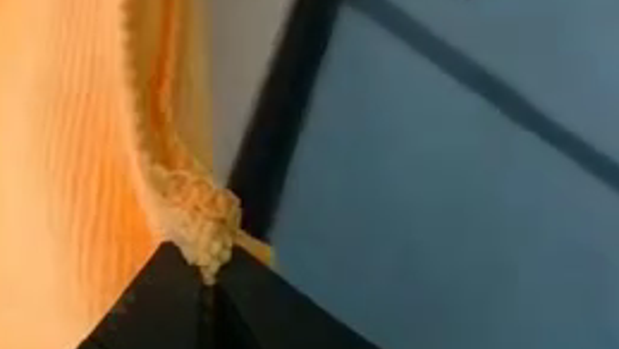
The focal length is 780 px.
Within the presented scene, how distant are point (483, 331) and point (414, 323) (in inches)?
6.51

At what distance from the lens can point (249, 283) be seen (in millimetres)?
92

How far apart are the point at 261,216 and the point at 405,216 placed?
3.835 feet

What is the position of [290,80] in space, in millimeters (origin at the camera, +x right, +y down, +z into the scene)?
(-8, -36, 297)

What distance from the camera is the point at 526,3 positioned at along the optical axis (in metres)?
1.76

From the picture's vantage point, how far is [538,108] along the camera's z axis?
5.627ft

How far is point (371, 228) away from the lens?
137.9 cm

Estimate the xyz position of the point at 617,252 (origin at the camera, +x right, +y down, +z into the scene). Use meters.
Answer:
(0.620, 0.159, 1.775)

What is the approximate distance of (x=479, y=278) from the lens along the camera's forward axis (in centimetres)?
150.9

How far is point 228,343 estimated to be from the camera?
0.09 meters

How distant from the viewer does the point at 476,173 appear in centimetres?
156.5

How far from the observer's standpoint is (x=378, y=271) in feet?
4.49

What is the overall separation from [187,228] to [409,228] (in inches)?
52.73

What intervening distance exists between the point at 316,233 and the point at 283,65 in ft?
3.38

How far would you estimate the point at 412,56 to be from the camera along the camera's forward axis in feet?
5.01

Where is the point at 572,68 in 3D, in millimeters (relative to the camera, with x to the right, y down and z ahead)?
(550, -232, 1814)

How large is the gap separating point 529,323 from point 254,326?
5.136ft
